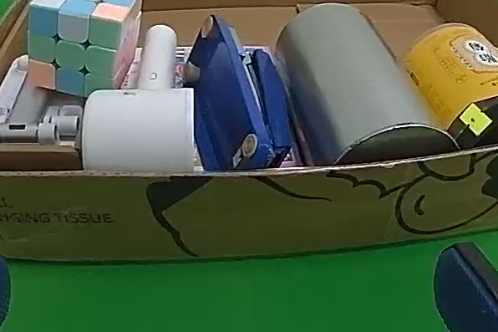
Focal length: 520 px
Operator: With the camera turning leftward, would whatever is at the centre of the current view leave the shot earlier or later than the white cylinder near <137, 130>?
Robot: earlier
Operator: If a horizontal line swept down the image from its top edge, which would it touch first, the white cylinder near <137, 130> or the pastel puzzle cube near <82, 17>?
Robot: the pastel puzzle cube
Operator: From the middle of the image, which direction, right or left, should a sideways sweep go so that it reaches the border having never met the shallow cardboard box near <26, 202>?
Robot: right
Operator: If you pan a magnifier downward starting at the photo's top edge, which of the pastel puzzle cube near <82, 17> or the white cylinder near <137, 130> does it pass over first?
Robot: the pastel puzzle cube
